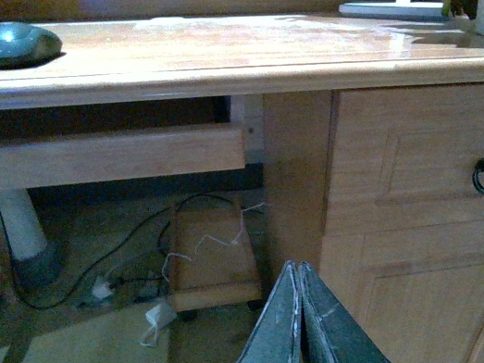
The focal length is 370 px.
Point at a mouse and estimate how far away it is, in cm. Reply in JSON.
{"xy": [17, 43], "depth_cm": 35.3}
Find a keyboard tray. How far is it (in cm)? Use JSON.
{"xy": [107, 156], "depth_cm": 36.8}
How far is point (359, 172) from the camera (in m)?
0.445
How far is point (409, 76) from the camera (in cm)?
37.7
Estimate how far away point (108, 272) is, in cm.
126.1
